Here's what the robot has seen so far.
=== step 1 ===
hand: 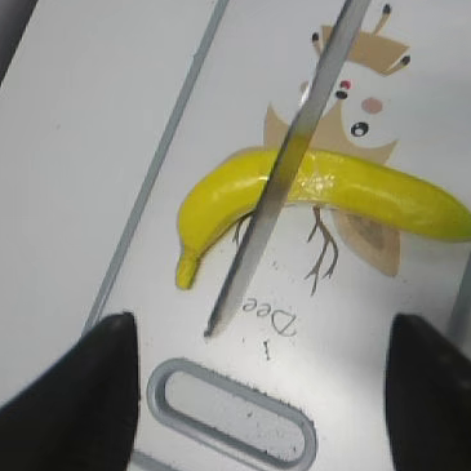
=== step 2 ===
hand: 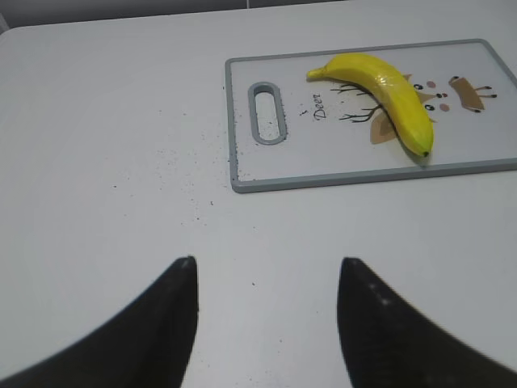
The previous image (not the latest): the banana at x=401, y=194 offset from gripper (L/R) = Right: 0.081 m.
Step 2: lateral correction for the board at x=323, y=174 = Right.
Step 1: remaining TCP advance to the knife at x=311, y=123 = 0.292 m.
